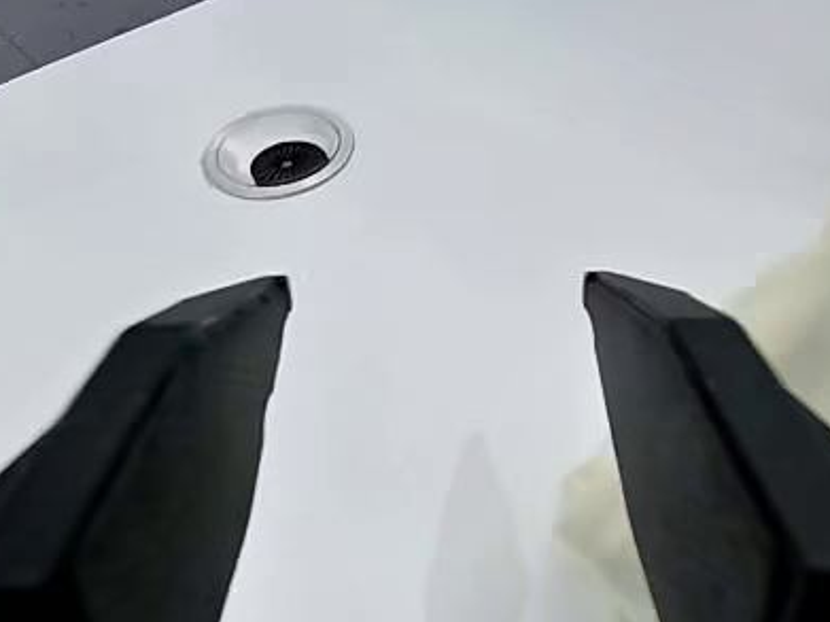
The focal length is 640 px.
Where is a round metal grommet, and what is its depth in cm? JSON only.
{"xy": [279, 151], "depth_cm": 28.2}
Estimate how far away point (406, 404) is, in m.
0.191
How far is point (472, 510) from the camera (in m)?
0.168
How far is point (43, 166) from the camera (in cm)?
28.7
